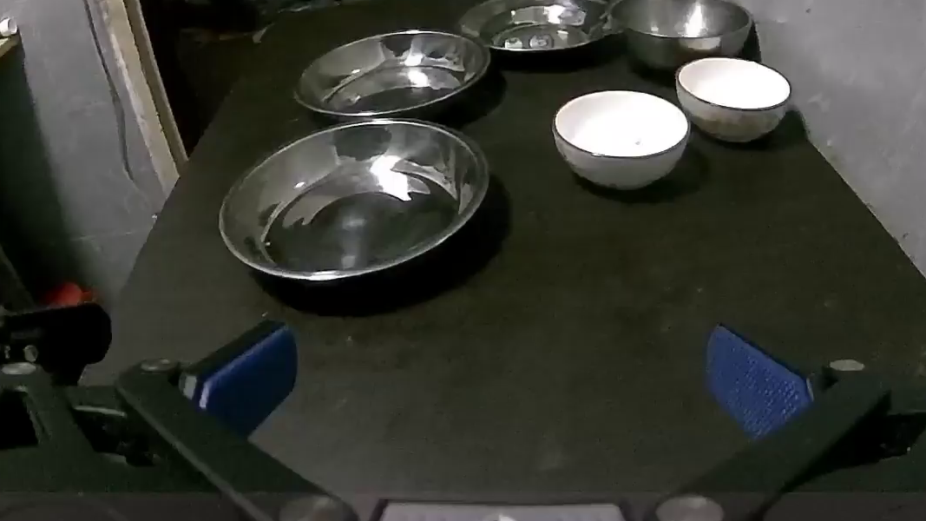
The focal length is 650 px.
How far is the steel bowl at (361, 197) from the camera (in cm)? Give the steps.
True size ~ 16.5 cm
Edge pixels: (224, 243), (483, 157)
Size in pixels = sqrt((483 - 224)**2 + (243 - 157)**2) = 273 px
Depth = focal length * true size / size in pixels = 650 * 16.5 / 273 = 39.3 cm
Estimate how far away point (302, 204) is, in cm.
39.5
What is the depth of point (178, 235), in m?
0.393
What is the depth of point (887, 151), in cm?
34.5
